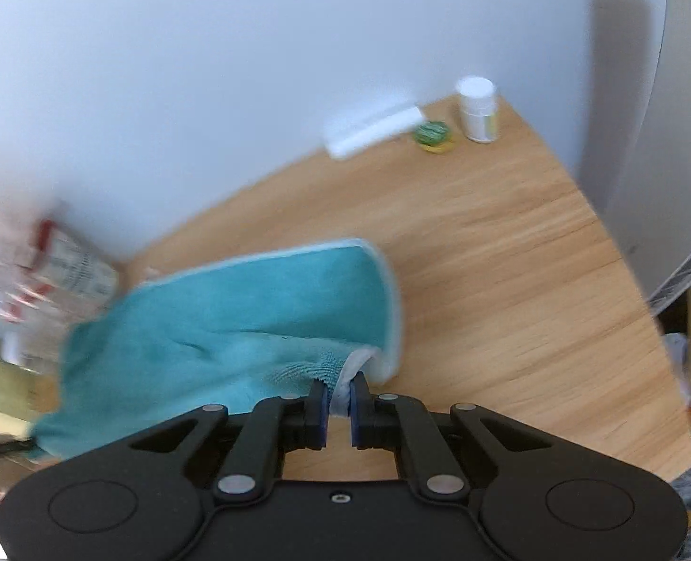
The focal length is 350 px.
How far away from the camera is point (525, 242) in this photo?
282 mm

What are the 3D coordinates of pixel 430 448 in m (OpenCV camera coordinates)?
(0.018, 0.035, 0.067)

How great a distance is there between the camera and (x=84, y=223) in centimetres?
43.1

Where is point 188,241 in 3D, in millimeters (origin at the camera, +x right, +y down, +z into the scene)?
(-219, -57, 460)

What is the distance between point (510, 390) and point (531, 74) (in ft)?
1.34

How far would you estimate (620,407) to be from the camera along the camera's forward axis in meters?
0.20

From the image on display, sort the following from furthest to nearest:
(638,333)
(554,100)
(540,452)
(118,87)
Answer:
(554,100), (118,87), (638,333), (540,452)

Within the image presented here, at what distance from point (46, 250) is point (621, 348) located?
68.0 cm

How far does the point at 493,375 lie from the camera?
249 millimetres

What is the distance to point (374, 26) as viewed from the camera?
1.019 feet

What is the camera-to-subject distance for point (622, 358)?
21.1 centimetres

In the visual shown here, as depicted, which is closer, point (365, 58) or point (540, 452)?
point (540, 452)

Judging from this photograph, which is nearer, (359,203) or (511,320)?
(511,320)

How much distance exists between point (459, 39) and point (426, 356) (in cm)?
35.5

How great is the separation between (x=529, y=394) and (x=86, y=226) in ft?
1.97

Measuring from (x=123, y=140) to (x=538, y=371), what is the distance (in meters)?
0.51

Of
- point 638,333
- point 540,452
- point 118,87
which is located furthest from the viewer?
point 118,87

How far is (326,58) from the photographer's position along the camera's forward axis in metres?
0.33

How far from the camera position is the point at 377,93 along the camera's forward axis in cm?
38.1

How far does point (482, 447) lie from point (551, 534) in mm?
29

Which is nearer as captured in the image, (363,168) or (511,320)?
(511,320)

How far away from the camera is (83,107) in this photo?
294mm

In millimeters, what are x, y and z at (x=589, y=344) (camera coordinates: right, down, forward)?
(193, 47, 227)
